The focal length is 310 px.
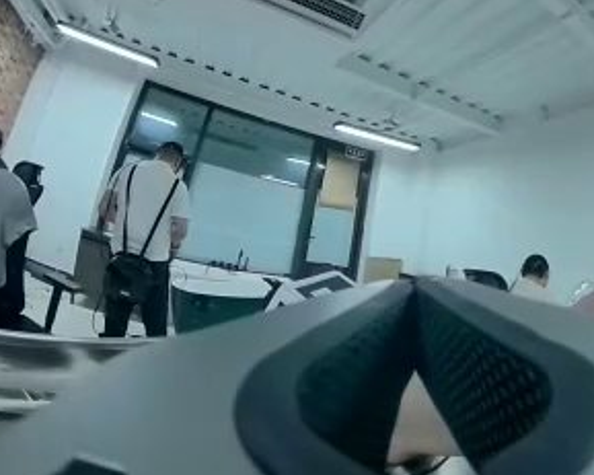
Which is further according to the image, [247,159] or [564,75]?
[247,159]

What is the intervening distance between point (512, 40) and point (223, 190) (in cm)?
603.1

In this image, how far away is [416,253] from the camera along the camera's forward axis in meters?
7.02

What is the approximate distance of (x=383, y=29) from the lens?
3236 mm

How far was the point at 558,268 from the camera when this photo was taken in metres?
3.56

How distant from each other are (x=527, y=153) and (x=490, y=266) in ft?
6.96

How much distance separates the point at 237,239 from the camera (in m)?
7.02

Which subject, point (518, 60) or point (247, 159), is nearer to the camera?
point (518, 60)

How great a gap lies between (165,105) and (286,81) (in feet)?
8.81

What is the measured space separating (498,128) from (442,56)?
2253 mm

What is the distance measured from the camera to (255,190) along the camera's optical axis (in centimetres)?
695.2

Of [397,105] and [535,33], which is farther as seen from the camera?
[397,105]

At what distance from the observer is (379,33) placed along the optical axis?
3344 mm

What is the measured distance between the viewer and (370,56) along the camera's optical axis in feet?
12.97

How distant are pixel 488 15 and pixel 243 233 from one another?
19.937 feet

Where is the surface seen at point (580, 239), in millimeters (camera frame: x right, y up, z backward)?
(3698, -348, -3172)

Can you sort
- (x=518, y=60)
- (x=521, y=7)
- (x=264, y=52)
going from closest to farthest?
(x=521, y=7) → (x=518, y=60) → (x=264, y=52)

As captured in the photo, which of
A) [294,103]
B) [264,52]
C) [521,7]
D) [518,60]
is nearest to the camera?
[521,7]

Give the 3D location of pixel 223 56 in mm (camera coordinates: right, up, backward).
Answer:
(-1503, 3001, -5096)

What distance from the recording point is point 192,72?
19.165 ft

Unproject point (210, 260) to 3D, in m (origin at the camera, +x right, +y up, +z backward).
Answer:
(-1.750, -0.489, -6.958)

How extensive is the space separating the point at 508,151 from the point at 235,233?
5.67 meters

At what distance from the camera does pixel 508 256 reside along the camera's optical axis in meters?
4.47
